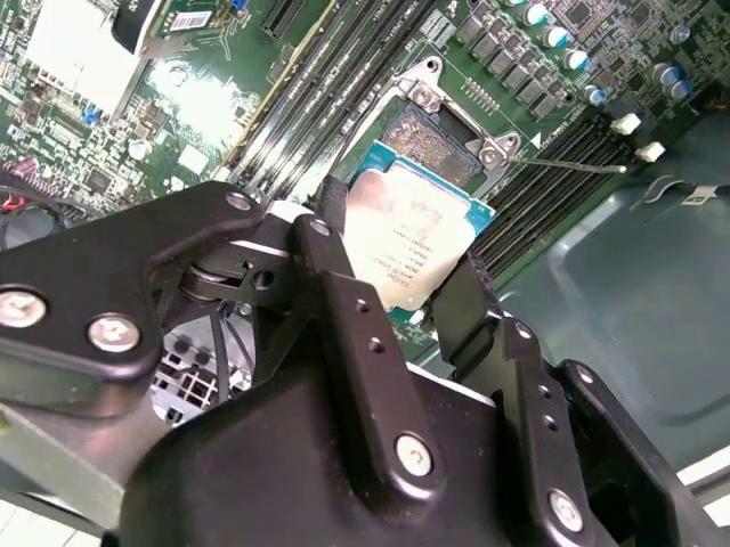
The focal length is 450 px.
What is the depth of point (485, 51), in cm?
20.6
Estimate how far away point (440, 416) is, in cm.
8.4
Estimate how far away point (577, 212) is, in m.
0.250
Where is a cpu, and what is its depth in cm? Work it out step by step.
Position in the image: (416, 234)
Opposite edges: (344, 199), (452, 268)
Span in pixels = sqrt((452 - 344)**2 + (268 - 199)**2) = 128 px
True span ~ 4.4 cm
Depth = focal length * true span / span in pixels = 450 * 4.4 / 128 = 15.5 cm
